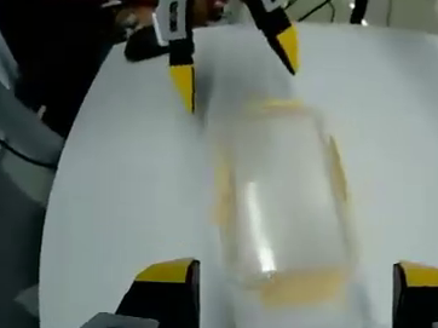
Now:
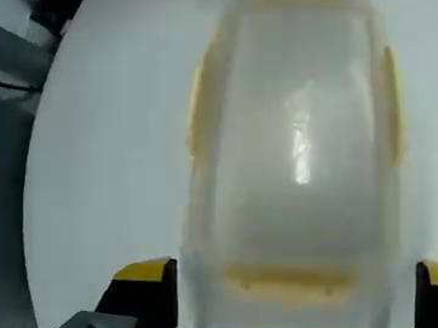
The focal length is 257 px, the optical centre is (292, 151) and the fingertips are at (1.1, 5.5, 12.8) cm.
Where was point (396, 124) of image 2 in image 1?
[343, 182]
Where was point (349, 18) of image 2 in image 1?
[302, 121]
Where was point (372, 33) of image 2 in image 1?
[319, 129]
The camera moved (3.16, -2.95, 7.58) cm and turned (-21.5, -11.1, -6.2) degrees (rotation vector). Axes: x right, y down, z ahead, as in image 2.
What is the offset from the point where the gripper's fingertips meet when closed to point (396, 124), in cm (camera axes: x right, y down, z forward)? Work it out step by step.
Match in image 1: (343, 182)
Lens distortion: too large to triangulate
Estimated depth: about 13.8 cm
Right of the camera: about 5.9 cm
Down from the camera: about -1.6 cm
From the fingertips = (right, down, depth) - fingertips = (5.9, -1.6, 13.8) - (1.1, 5.5, 12.8) = (4.8, -7.1, 1.0) cm
Between the fingers? no
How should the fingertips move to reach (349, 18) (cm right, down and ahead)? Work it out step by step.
Match in image 1: (302, 121)
Lens distortion: too large to triangulate
Estimated depth: about 15.5 cm
Right of the camera: about 3.8 cm
Down from the camera: about -9.1 cm
From the fingertips = (right, down, depth) - fingertips = (3.8, -9.1, 15.5) - (1.1, 5.5, 12.8) = (2.7, -14.6, 2.7) cm
Between the fingers? no
